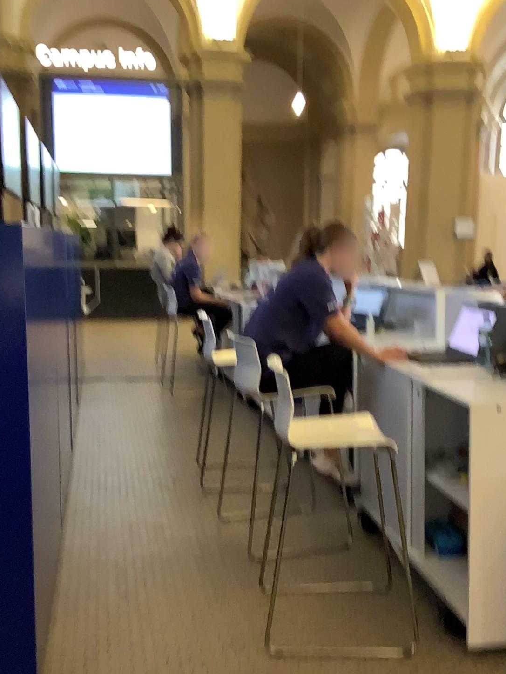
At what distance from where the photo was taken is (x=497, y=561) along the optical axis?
8.29ft

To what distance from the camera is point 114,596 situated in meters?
2.98

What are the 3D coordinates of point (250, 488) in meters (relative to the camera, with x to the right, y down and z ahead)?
(-0.02, 0.89, 4.34)

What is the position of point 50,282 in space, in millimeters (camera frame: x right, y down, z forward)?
(-613, -165, 2279)

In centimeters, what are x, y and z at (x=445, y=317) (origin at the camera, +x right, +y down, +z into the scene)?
(106, -11, 413)

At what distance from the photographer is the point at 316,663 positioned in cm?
252

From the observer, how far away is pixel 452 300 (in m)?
4.13

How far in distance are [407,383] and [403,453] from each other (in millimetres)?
321

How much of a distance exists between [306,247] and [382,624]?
165cm

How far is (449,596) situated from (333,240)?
64.3 inches

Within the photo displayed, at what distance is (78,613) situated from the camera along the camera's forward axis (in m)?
2.83

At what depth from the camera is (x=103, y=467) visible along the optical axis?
462 centimetres

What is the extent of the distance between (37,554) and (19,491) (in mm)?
1075

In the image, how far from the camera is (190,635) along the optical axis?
8.82 ft

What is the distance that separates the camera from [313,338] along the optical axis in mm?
3345

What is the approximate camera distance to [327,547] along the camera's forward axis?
3.51 meters
